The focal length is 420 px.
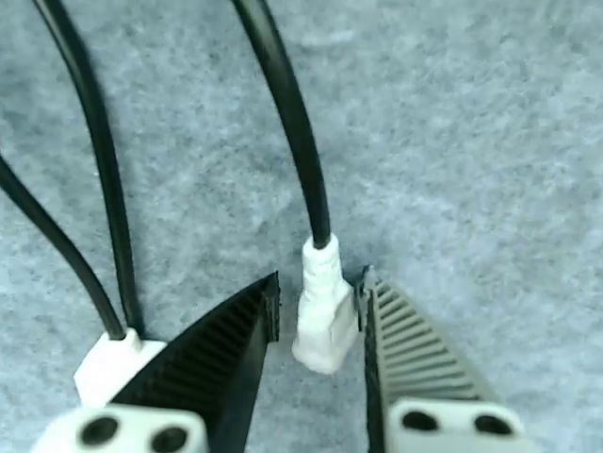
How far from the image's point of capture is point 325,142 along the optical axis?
0.386ft

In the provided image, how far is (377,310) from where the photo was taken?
109 mm

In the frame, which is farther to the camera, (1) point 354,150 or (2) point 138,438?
(1) point 354,150

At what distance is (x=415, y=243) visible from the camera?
13.0cm

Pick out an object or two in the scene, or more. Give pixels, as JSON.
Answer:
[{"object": "white plug", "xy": [325, 316]}]

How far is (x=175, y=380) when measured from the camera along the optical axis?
0.289ft

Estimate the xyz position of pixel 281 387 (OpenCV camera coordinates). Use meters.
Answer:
(-0.008, 0.060, 0.160)

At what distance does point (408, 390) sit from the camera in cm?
8.4

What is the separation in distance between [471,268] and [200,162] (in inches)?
3.47

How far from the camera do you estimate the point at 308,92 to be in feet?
0.367

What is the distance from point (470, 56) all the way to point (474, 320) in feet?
0.270

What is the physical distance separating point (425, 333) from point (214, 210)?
0.231 feet

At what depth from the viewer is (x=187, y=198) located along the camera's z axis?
0.424 ft

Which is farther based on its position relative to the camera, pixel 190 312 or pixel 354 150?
pixel 190 312

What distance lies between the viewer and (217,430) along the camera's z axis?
0.257 ft

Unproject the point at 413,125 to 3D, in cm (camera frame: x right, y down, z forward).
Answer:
(3.0, -2.8, 11.4)

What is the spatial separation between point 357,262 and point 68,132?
94mm

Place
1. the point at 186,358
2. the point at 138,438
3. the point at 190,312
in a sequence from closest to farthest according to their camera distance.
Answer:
the point at 138,438 → the point at 186,358 → the point at 190,312
